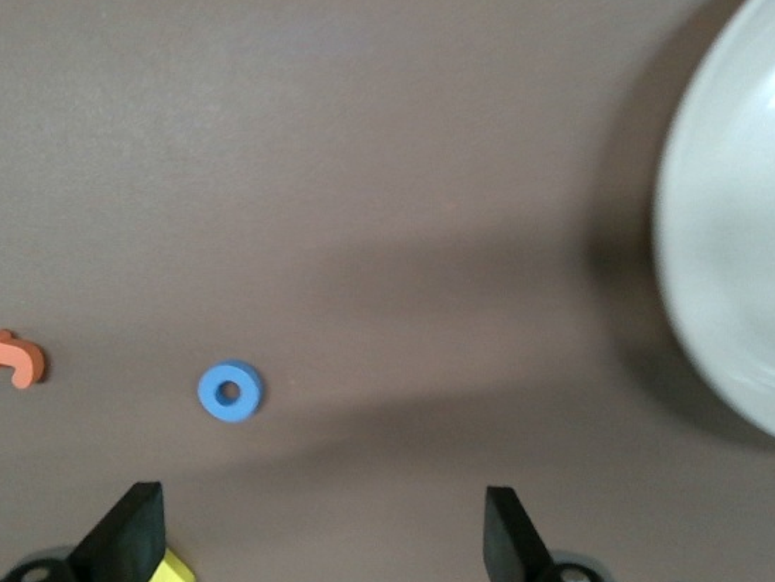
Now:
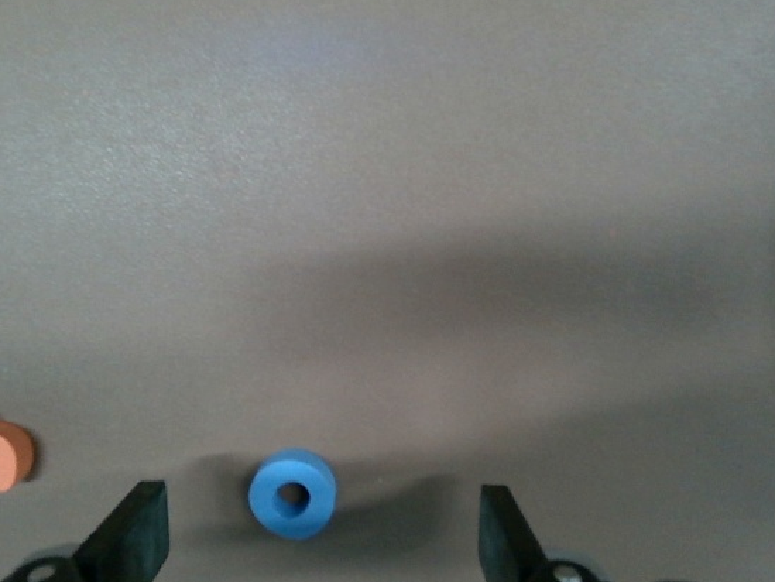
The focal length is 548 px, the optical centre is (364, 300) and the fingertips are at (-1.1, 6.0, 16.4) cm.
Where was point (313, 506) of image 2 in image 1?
[243, 399]
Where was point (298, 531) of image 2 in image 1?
[232, 416]
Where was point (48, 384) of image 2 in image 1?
[54, 313]
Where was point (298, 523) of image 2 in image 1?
[232, 410]
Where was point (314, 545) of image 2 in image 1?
[244, 428]
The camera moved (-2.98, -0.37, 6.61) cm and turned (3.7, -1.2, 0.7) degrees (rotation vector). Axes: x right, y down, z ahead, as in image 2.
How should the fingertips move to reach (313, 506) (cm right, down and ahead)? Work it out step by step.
Same point in image 1: (243, 399)
Lens distortion: small
With the camera's turn undone = (243, 399) rotated by (-3.7, 1.2, -0.7) degrees = (255, 437)
Shift in y = 437 − 506 = -69 px
Pixels from centre = 437 − 300 = 137 px
Depth = (focal length × move down − pixels from centre × move ahead) / shift = (548 × (-0.37) − 137 × 6.61) / (-69) = (-202.76 − 905.57) / (-69) = -1108.33 / (-69) = 16.1 cm
Right of the camera = (x − centre x) × depth / focal length = (313 − 364) × 16.1 / 548 = -1.5 cm
Down from the camera = (y − centre y) × depth / focal length = (506 − 300) × 16.1 / 548 = 6.1 cm
Offset = (right, down, depth) − fingertips = (-1.5, 6.1, 16.1) − (-1.1, 6.0, 16.4) = (-0.4, 0.1, -0.3) cm
Between the fingers? yes
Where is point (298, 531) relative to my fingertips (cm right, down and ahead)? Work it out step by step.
Same point in image 1: (232, 416)
Lens distortion: small
With the camera's turn undone = (232, 416) rotated by (-3.7, 1.2, -0.7) degrees = (244, 454)
Shift in y = 454 − 531 = -77 px
Pixels from centre = 454 − 300 = 154 px
Depth = (focal length × move down − pixels from centre × move ahead) / shift = (548 × (-0.37) − 154 × 6.61) / (-77) = (-202.76 − 1017.94) / (-77) = -1220.7 / (-77) = 15.9 cm
Right of the camera = (x − centre x) × depth / focal length = (298 − 364) × 15.9 / 548 = -1.9 cm
Down from the camera = (y − centre y) × depth / focal length = (531 − 300) × 15.9 / 548 = 6.7 cm
Offset = (right, down, depth) − fingertips = (-1.9, 6.7, 15.9) − (-1.1, 6.0, 16.4) = (-0.8, 0.7, -0.5) cm
Between the fingers? yes
